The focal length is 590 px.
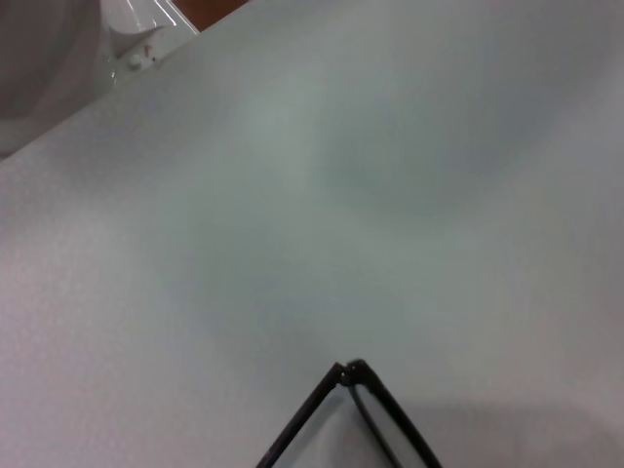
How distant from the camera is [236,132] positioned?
22.7 centimetres

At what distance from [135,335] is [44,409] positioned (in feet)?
0.120

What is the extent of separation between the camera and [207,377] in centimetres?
21.0

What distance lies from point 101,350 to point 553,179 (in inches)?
7.47

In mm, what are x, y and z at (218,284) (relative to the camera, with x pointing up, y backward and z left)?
(-18, -217, 37)

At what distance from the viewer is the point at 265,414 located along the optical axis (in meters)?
0.212

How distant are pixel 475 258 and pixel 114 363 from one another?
0.464 feet

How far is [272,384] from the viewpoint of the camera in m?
0.214

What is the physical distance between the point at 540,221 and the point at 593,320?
4.5cm

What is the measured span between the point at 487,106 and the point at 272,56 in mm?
93

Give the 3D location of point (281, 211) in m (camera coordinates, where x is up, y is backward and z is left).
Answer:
(0.009, -0.226, 0.014)

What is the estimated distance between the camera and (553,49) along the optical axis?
26.1 centimetres

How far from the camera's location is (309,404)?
215mm

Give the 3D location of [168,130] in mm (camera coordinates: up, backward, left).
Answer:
(39, -222, 56)

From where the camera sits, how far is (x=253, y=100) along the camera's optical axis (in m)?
0.230

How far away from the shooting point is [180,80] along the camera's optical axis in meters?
0.225

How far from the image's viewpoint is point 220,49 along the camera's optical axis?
9.06 inches

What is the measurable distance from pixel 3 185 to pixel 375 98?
142mm
